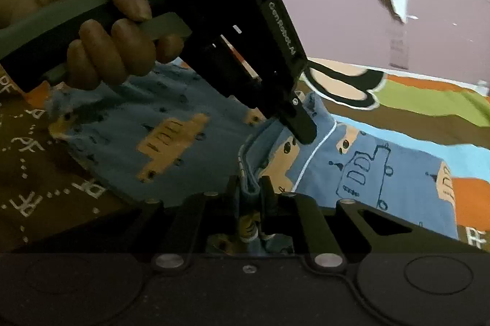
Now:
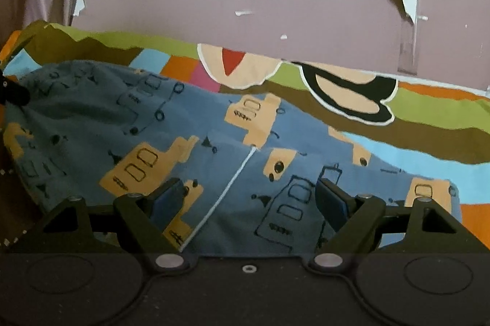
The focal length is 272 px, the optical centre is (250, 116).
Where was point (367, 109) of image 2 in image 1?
[354, 96]
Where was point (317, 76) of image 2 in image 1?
[312, 69]
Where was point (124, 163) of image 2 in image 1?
[156, 132]
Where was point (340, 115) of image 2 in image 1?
[330, 101]
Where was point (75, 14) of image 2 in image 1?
hidden
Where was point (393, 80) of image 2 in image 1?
[381, 73]
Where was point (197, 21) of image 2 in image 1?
hidden
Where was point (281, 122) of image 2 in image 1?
hidden
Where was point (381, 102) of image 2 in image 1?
[368, 91]
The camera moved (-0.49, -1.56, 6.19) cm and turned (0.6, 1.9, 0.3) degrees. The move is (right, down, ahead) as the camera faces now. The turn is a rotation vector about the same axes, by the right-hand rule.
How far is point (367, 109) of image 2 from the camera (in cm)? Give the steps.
Same point in image 1: (354, 96)
Lens distortion: too large to triangulate
Estimated depth ≈ 30.2 cm
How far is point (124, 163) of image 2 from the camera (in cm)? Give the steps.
Same point in image 1: (156, 132)
Lens distortion: too large to triangulate
Estimated depth ≈ 18.5 cm
